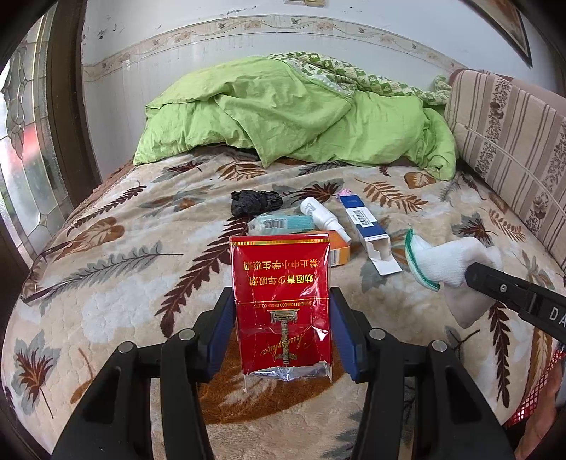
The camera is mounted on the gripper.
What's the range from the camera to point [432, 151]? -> around 566 millimetres
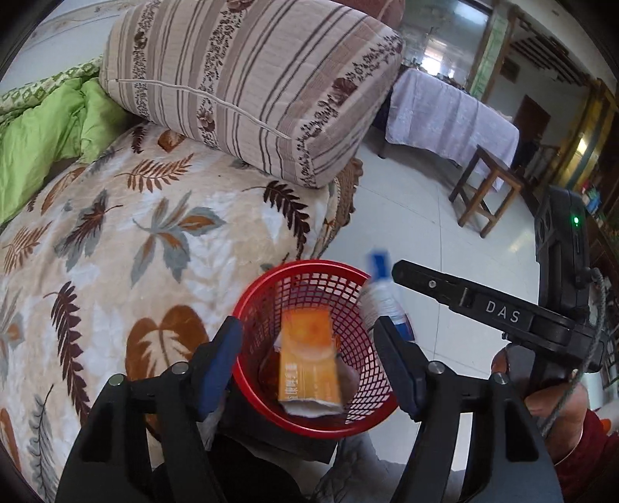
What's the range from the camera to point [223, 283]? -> around 267 millimetres
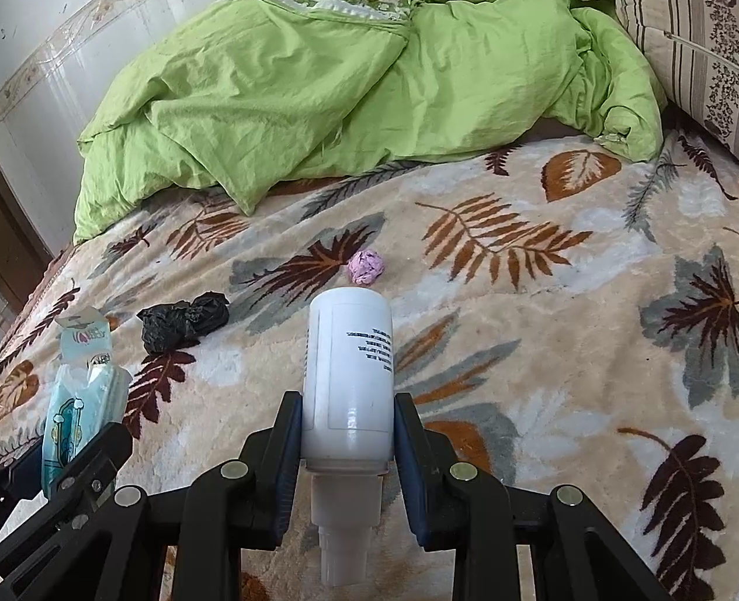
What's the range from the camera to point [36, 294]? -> around 463 millimetres
